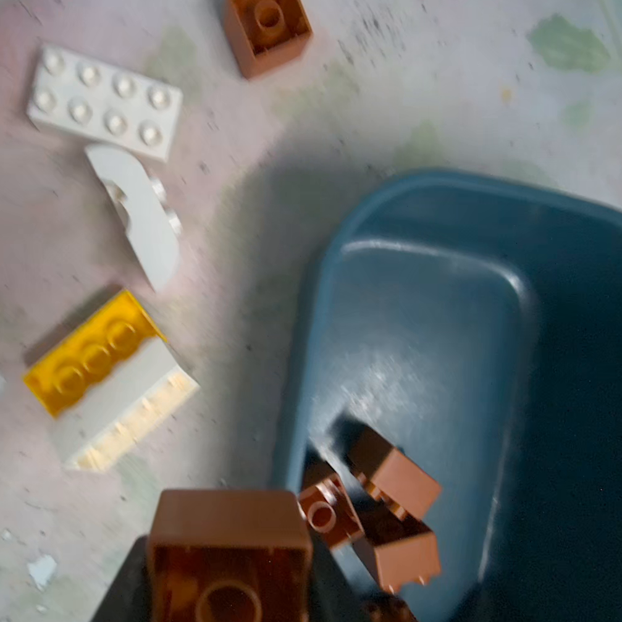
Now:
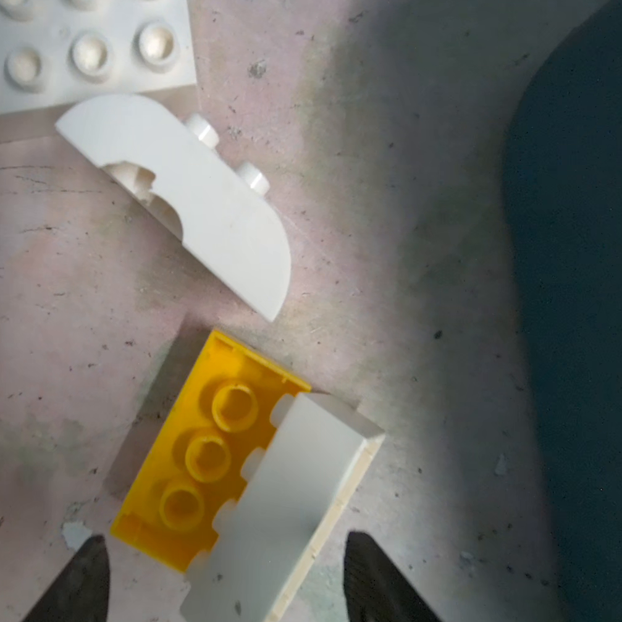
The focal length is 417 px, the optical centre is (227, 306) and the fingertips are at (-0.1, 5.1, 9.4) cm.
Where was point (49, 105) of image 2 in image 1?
[84, 135]
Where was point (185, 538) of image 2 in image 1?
[64, 399]
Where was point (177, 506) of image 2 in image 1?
[67, 379]
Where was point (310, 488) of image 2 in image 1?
[143, 387]
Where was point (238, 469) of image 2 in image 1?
[110, 370]
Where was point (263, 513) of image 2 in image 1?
[113, 393]
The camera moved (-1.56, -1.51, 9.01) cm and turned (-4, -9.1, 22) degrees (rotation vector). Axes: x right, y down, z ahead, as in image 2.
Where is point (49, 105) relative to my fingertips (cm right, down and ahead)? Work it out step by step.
In image 1: (84, 135)
Lens distortion: small, but non-square pixels can throw off triangulation
Depth ≈ 10.4 cm
Right of the camera ≈ -4.4 cm
Down from the camera ≈ -4.7 cm
Offset = (right, down, depth) - fingertips = (-4.4, -4.7, 10.4) - (-0.1, 5.1, 9.4) = (-4.3, -9.8, 1.0) cm
Is that point where the fingertips would close? no
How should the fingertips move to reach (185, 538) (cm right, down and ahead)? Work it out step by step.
In image 1: (64, 399)
Lens distortion: small
Corrected for the turn = (64, 399) rotated by (4, 9.1, -22) degrees = (175, 405)
Shift in y = 405 - 538 = -133 px
Pixels from centre = 405 - 306 = 99 px
Depth = (focal length * move down - pixels from centre * move ahead) / shift = (417 * (-1.51) - 99 * 9.01) / (-133) = (-629.67 - 891.99) / (-133) = -1521.66 / (-133) = 11.4 cm
Right of the camera ≈ -1.1 cm
Down from the camera ≈ 5.9 cm
Offset = (right, down, depth) - fingertips = (-1.1, 5.9, 11.4) - (-0.1, 5.1, 9.4) = (-1.0, 0.8, 2.0) cm
Is that point where the fingertips would close? maybe
